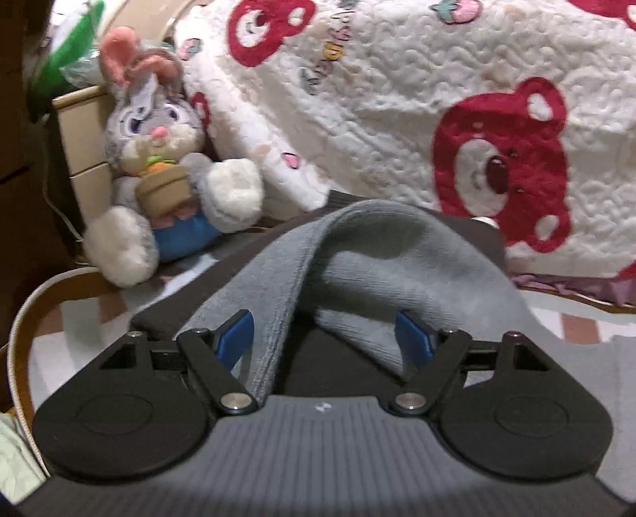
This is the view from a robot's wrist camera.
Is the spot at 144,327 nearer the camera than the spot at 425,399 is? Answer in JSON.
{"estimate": false}

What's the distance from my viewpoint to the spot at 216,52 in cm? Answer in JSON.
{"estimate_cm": 51.7}

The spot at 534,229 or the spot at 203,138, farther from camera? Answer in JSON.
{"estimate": "spot at 203,138"}

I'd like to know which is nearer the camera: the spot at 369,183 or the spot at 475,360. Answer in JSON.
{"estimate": "spot at 475,360"}

